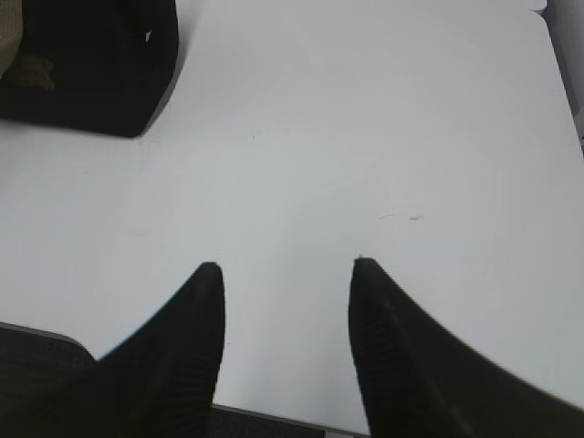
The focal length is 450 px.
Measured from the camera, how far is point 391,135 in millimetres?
435

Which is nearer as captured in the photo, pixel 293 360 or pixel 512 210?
pixel 293 360

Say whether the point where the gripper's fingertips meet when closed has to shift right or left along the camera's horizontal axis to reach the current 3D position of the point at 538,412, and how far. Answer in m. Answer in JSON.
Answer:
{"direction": "right", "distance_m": 0.034}

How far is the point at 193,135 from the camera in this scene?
415 millimetres

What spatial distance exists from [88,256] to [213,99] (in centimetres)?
19.1

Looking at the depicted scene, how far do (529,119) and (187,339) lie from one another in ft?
1.556

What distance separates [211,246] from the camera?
353 mm

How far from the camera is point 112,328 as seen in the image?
1.024 ft

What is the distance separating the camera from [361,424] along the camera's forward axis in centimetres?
29.0

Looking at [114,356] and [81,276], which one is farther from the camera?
[81,276]

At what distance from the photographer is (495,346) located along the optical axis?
1.069 feet

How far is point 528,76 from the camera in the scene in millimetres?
500

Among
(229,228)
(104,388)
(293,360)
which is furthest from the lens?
(229,228)

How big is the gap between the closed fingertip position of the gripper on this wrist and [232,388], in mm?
205

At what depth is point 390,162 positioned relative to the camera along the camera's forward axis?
16.36 inches

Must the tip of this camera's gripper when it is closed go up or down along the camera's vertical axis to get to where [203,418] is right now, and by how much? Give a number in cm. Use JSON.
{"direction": "down", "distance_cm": 2.0}

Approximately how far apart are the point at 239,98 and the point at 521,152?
279mm

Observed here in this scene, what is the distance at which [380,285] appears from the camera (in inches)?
4.04

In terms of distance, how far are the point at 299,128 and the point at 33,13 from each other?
0.230m

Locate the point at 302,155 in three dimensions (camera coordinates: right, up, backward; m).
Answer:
(0.008, 0.043, -0.412)

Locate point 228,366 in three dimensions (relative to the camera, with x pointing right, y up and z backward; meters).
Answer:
(-0.044, -0.111, -0.304)

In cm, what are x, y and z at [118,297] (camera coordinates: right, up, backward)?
(-12.7, -6.9, -32.5)

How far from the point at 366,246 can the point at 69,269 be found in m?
0.227

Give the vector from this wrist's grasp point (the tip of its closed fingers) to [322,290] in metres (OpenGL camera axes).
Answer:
(0.023, -0.042, -0.219)

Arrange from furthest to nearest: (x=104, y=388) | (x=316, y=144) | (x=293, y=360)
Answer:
(x=316, y=144) → (x=293, y=360) → (x=104, y=388)

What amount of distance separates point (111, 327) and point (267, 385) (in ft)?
0.378

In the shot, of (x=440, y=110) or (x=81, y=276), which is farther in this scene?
(x=440, y=110)
